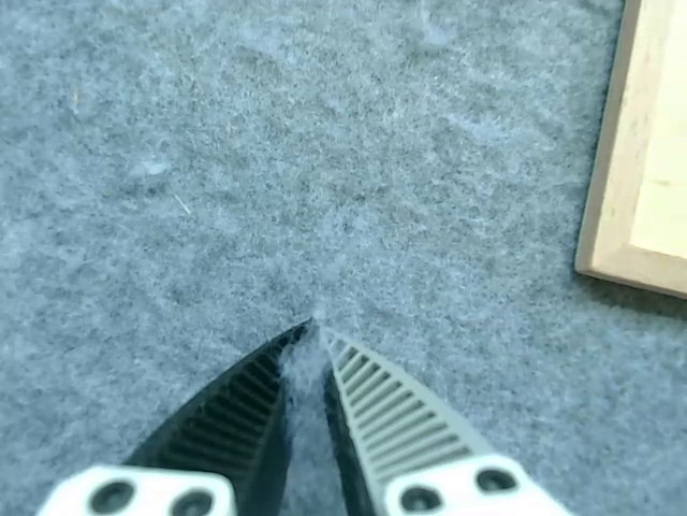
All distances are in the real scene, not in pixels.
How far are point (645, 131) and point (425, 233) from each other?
0.204 ft

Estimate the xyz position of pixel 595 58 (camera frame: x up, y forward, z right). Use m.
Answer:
(0.053, 0.130, 0.068)

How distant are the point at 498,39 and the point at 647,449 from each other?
115 mm

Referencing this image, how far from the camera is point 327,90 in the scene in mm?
129

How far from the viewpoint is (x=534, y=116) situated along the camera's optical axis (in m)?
0.13

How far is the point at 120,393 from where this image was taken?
127mm

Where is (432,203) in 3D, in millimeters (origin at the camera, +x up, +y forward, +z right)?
(14, 127, 24)

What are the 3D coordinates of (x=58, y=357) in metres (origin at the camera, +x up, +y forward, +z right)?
(-0.026, 0.127, -0.074)

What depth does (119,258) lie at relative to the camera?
127 mm

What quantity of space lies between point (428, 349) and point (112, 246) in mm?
87

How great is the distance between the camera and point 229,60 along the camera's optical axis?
0.13m

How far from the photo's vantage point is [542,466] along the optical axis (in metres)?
0.13

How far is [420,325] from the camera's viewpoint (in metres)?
0.13

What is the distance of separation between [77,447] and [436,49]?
0.459 ft

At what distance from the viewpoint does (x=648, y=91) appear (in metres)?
0.13

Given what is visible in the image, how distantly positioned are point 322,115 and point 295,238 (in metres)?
0.03

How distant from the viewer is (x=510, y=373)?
12.8 centimetres

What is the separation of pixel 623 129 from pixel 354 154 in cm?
6.9
